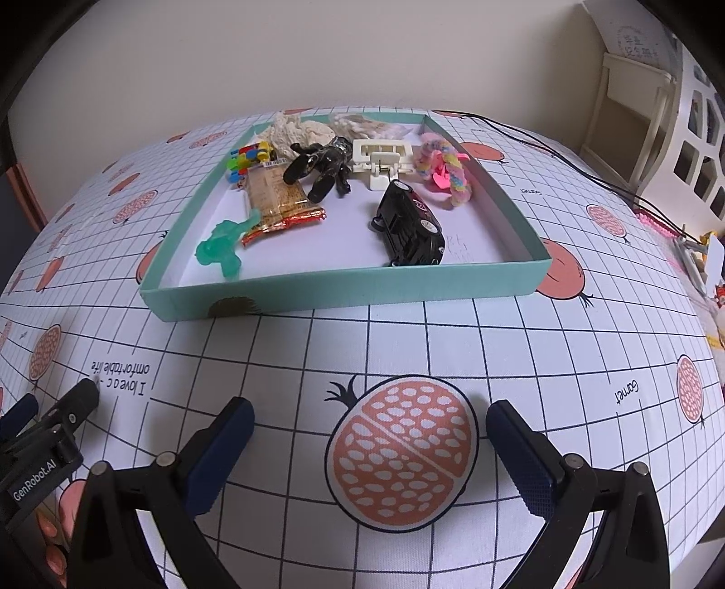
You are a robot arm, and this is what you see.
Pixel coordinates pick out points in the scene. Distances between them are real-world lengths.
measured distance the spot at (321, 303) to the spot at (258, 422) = 6 centimetres
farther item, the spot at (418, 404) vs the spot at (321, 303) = the spot at (321, 303)
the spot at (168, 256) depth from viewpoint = 14 centimetres
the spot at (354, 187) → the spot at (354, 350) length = 14 centimetres
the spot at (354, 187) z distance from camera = 20 centimetres
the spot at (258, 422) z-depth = 10 centimetres
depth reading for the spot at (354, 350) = 12 centimetres
